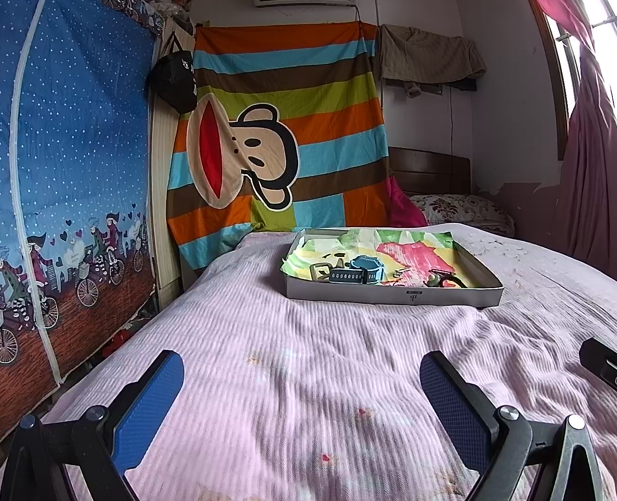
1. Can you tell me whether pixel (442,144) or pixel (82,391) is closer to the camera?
Looks like pixel (82,391).
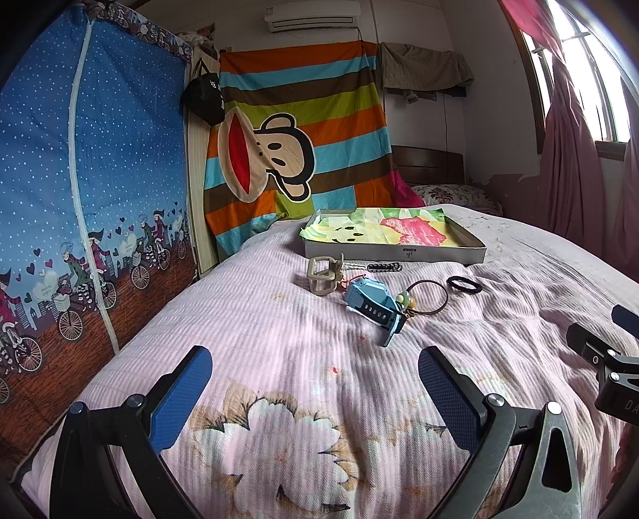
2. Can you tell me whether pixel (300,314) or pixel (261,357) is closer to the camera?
Looks like pixel (261,357).
